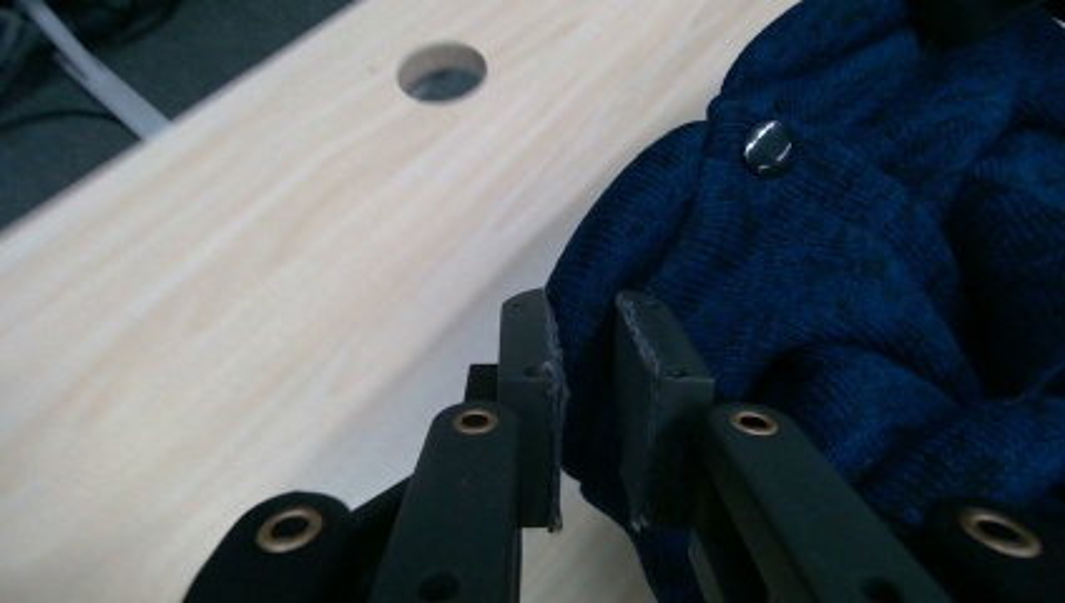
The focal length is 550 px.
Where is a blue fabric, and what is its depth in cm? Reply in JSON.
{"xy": [855, 275], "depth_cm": 10.6}
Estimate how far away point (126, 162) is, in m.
0.28
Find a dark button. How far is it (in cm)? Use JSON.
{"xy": [769, 144], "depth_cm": 11.4}
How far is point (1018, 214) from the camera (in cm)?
10.6
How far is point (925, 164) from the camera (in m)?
0.12
